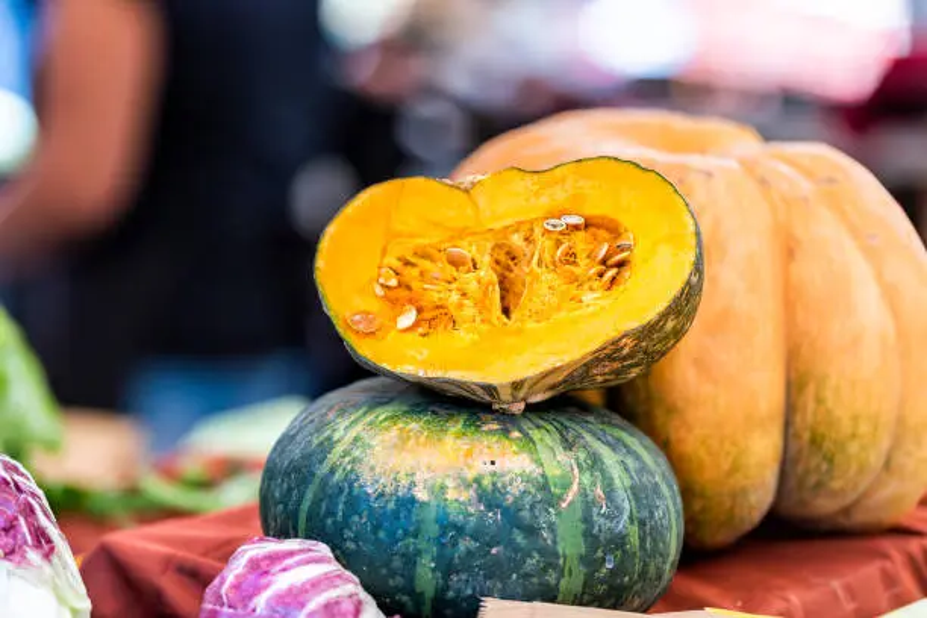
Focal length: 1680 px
(1) Find the real distance, not the image one, between the halved kabocha squash at column 515, row 279 and point column 574, row 465. In millimetres, please.
Solution: 91 millimeters or so.
(2) point column 574, row 465 vs point column 792, row 365, which is further away
Solution: It would be point column 792, row 365.
(3) What is the depth value of the halved kabocha squash? In millimetres, please.
Solution: Depth: 778 millimeters.
(4) Estimate how far from the lens point column 335, row 256 is. In millimetres, please.
Solution: It's roughly 779 millimeters from the lens.
(5) How far would I have to move to get from point column 792, row 365 to point column 720, row 277 in a straight line? In millimetres, please.
Solution: Straight line: 67 millimeters.
(6) How far does point column 720, row 277 lie from the point of view of this shot? In millimetres, please.
Solution: Depth: 871 millimeters.
